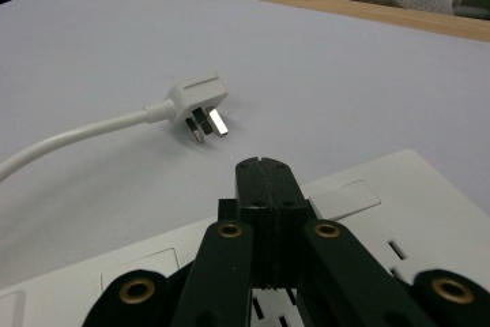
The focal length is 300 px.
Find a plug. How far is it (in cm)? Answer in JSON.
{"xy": [196, 94], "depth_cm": 17.5}
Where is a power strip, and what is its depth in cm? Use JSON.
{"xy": [423, 229], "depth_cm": 11.4}
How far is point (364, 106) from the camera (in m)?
0.204
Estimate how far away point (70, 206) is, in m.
0.169
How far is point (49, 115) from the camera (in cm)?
23.2
